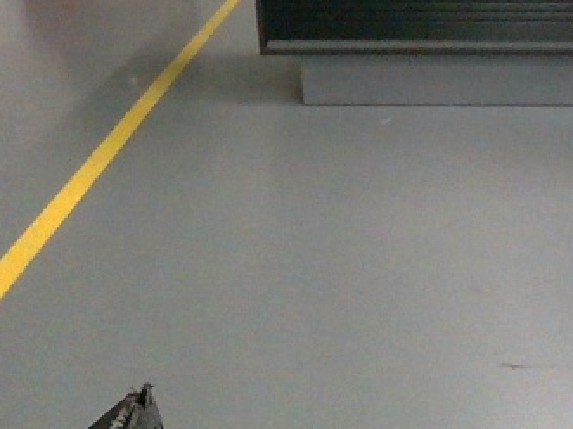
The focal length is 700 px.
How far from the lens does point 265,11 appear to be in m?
1.712

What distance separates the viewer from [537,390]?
35.19 inches

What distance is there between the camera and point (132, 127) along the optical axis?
1.873 m

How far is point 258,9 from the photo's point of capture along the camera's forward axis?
1720mm

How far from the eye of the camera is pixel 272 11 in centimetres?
171.5

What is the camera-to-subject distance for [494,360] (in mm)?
956
